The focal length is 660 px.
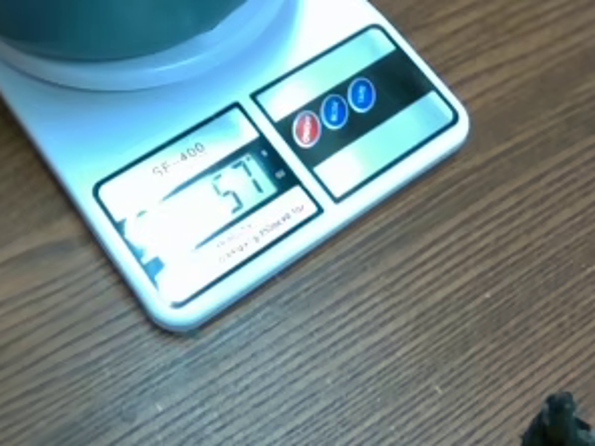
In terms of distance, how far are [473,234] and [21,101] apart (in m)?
0.186

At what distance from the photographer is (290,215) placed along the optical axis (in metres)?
0.243

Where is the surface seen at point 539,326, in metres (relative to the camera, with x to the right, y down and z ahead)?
(0.089, 0.038, 0.254)

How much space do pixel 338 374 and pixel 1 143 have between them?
16.4cm

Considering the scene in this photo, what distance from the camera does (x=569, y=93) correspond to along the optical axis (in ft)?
0.999

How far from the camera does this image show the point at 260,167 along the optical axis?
247mm

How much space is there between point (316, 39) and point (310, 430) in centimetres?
15.4

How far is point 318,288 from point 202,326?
0.151 feet

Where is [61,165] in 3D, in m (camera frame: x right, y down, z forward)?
(-0.088, -0.021, 0.235)

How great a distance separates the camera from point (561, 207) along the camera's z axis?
0.278m

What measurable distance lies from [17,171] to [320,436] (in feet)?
0.512

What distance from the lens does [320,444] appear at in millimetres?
224

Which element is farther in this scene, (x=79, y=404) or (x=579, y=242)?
(x=579, y=242)

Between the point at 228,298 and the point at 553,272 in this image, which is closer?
the point at 228,298

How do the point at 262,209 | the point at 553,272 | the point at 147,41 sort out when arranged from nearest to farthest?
the point at 147,41 < the point at 262,209 < the point at 553,272

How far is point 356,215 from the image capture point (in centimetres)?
25.1

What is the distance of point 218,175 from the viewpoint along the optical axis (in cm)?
24.3

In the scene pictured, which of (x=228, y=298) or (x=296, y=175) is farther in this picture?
(x=296, y=175)

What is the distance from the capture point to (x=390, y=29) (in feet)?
0.923

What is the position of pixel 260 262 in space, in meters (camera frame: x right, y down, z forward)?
(-0.014, 0.014, 0.234)

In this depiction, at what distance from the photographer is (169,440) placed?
0.218 meters

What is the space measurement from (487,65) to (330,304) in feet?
0.457

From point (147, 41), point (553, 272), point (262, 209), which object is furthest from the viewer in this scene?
point (553, 272)
